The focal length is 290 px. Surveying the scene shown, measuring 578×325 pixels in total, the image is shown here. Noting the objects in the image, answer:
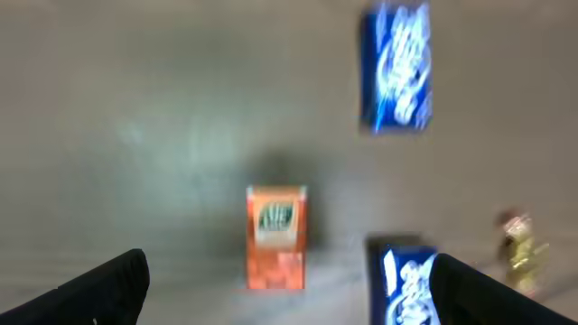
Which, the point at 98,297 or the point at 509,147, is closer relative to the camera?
the point at 98,297

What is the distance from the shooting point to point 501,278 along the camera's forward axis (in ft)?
0.718

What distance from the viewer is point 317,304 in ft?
0.671

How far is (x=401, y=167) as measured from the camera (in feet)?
0.699

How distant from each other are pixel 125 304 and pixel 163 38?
17.4 centimetres

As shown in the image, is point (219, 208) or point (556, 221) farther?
point (556, 221)

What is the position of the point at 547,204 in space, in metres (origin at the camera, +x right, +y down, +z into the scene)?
(0.204, 0.032, 0.223)

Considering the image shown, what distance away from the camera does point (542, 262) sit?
220 mm

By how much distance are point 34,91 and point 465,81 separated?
303 mm

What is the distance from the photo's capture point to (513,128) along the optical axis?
0.220 m

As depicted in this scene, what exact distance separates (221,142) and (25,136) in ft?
0.418

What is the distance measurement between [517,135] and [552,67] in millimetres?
62

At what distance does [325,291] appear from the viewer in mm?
205

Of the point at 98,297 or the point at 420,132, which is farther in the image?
the point at 420,132

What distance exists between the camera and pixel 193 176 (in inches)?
7.85

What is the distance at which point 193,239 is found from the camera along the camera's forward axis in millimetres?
200

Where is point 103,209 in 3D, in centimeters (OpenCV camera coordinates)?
(-11.9, 3.1, 19.3)

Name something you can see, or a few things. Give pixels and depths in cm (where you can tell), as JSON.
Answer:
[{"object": "blue bar", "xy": [404, 284], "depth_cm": 20.2}, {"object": "orange candy box", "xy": [276, 236]}]
